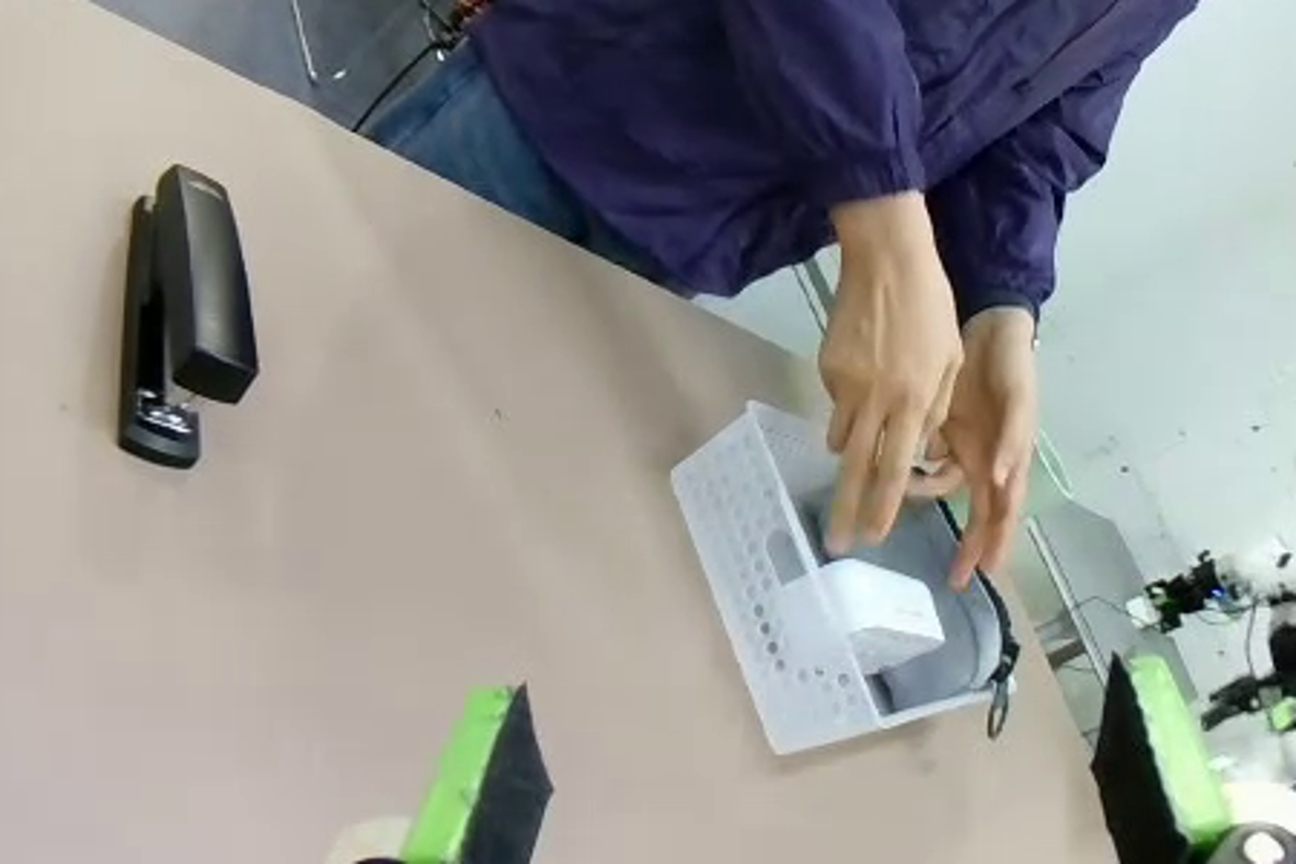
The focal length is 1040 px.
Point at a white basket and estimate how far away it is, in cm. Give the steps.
Position in the image: (744, 485)
Edge pixels: (704, 447), (883, 726)
Span in the image = √((883 − 704)² + (726 − 447)²) = 331 px
Physical span ≈ 20.5 cm
Depth = focal length × physical span ÷ span in the image = 1040 × 20.5 ÷ 331 = 64.4 cm
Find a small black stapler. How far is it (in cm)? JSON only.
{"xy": [185, 335], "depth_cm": 31.6}
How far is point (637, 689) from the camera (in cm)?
51.9
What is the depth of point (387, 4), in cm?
216.1
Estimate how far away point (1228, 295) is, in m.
3.557
